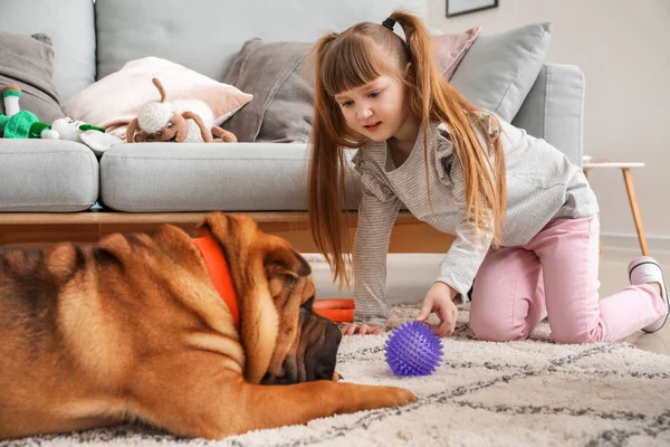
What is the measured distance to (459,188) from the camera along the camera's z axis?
1851 mm

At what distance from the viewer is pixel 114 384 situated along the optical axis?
114 cm

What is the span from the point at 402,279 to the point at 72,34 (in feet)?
6.41

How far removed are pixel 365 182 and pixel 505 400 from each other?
943 millimetres

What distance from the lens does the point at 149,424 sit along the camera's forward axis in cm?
117

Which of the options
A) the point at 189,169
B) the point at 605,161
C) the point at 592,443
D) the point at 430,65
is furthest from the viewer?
the point at 605,161

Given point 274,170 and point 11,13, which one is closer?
point 274,170

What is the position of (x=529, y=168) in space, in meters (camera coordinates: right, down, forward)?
(0.57, -0.16, 2.02)

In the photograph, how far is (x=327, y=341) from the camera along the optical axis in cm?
134

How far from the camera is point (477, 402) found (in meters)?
1.32

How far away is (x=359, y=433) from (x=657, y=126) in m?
3.63

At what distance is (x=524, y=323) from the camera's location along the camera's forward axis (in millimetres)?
2055

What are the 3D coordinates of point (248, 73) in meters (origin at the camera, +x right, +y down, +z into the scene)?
(-0.37, -0.65, 2.99)

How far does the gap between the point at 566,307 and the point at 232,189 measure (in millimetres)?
1073

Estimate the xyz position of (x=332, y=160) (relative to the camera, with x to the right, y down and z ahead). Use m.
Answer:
(-0.01, -0.19, 2.10)

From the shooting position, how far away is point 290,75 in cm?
294

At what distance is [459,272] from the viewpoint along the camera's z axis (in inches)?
69.3

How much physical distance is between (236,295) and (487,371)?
2.16ft

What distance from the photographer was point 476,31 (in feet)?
9.11

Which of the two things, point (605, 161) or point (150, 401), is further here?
point (605, 161)

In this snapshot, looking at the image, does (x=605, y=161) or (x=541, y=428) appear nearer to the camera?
(x=541, y=428)

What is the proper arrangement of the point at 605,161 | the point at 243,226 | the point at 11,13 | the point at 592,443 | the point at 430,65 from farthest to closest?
the point at 605,161
the point at 11,13
the point at 430,65
the point at 243,226
the point at 592,443

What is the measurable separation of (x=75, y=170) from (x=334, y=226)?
2.65 ft
